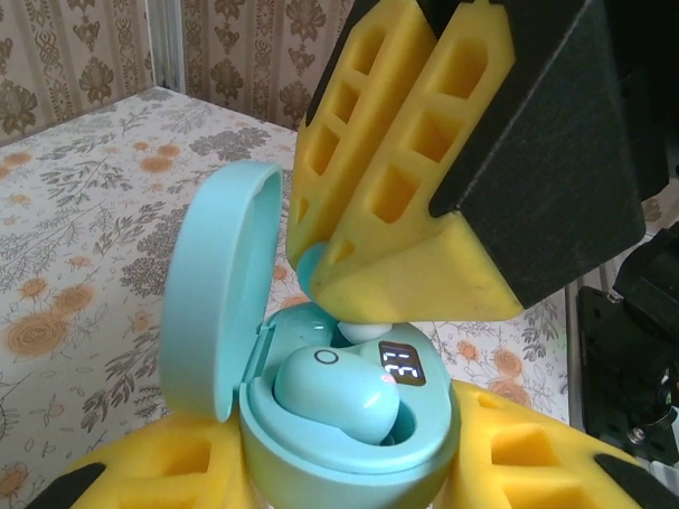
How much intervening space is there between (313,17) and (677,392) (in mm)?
664

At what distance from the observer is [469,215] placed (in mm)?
65

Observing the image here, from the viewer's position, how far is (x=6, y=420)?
0.981ft

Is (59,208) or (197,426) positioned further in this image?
(59,208)

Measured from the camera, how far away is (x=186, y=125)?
0.666 m

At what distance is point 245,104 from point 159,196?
0.349m

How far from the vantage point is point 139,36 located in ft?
2.399

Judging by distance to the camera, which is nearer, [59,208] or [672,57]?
[672,57]

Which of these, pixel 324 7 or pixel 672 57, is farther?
pixel 324 7

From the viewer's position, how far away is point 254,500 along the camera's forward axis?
0.070 metres

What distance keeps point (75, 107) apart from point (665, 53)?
2.552ft

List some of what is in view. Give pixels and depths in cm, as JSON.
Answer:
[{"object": "small lit display", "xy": [401, 365], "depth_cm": 8.7}, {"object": "lid", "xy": [207, 294], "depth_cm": 5.3}]

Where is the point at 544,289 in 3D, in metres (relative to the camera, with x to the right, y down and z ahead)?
(0.039, 0.007, 0.083)

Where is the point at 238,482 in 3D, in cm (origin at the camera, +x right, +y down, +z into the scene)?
(-1.5, 3.3, 6.4)

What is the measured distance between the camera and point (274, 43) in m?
0.708

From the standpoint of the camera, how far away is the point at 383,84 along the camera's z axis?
0.294ft

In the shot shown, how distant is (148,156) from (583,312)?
0.570 meters

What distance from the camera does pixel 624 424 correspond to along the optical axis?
1.215 ft
